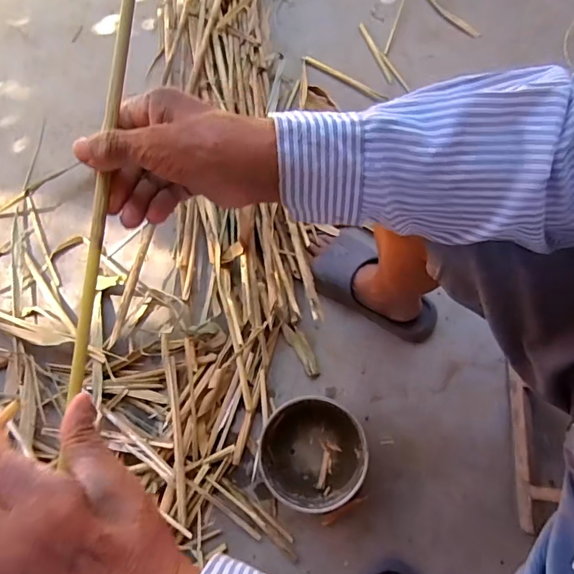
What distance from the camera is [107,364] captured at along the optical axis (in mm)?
774

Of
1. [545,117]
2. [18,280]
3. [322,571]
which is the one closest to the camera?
[545,117]

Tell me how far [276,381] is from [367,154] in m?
0.56

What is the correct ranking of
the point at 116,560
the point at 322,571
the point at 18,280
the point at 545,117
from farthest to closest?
the point at 18,280
the point at 322,571
the point at 545,117
the point at 116,560

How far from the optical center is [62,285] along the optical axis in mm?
862

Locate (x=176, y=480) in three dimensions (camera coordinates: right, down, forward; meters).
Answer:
(-0.171, 0.299, 0.725)

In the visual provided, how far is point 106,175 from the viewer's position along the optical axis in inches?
12.60

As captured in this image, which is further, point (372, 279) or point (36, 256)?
point (36, 256)

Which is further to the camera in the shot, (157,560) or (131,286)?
(131,286)

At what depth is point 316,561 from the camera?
736 millimetres

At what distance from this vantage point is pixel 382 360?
81.0 cm

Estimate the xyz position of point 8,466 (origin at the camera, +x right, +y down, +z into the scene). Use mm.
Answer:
(-144, 93, 243)

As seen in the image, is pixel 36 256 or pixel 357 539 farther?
pixel 36 256

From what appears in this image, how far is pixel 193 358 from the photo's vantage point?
0.79m

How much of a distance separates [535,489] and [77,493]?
706mm

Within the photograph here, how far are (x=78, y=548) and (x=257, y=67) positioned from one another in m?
0.93

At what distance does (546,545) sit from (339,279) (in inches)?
18.44

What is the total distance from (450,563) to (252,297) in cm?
52.1

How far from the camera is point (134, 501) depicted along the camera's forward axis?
0.27 meters

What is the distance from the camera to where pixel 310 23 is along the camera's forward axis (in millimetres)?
1127

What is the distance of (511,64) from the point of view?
109.4cm

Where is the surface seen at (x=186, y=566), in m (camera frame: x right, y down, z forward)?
(-0.058, 0.160, 0.269)

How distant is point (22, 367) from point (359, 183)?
0.71m
